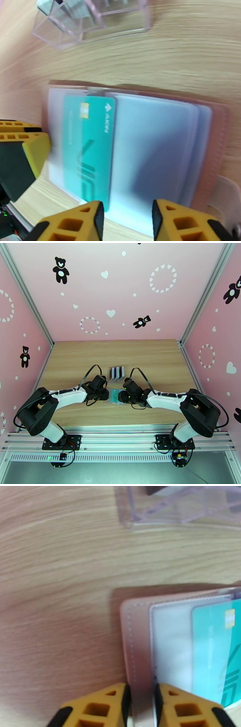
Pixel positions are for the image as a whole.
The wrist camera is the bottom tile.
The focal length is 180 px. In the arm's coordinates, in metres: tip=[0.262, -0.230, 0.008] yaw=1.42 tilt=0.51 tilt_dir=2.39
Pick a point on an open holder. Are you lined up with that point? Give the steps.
Open holder: pixel (129, 639)
Going straight down, the gripper lands at: (143, 689)
Offset right in the image ≈ -0.008 m
Offset up in the image ≈ 0.030 m
Image right, in the arm's axes = (cos(yaw), sin(yaw)) = (cos(1.42), sin(1.42)) = (0.150, 0.989)
Image up, in the arm's axes = (-sin(yaw), cos(yaw)) = (-0.989, 0.150)
Move = offset right · image right + offset up · image up = -0.008 · (0.150, 0.989) + 0.030 · (-0.989, 0.150) = (-0.031, -0.003) m
Target = tip + move = (0.262, -0.230) + (-0.031, -0.003) = (0.231, -0.233) m
Distance to move = √((-0.031)² + (-0.003)²) = 0.031 m
Lined up (within 0.02 m)? 0.031 ≥ 0.02, so no
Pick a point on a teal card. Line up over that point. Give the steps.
Teal card: pixel (222, 648)
Going straight down, the gripper lands at: (143, 689)
Offset right in the image ≈ 0.049 m
Offset up in the image ≈ 0.020 m
Image right, in the arm's axes = (cos(yaw), sin(yaw)) = (cos(1.42), sin(1.42)) = (0.150, 0.989)
Image up, in the arm's axes = (-sin(yaw), cos(yaw)) = (-0.989, 0.150)
Move = offset right · image right + offset up · image up = 0.049 · (0.150, 0.989) + 0.020 · (-0.989, 0.150) = (-0.012, 0.051) m
Target = tip + move = (0.262, -0.230) + (-0.012, 0.051) = (0.250, -0.179) m
Distance to move = √((-0.012)² + 0.051²) = 0.052 m
Already lined up (within 0.02 m)? 0.052 ≥ 0.02, so no
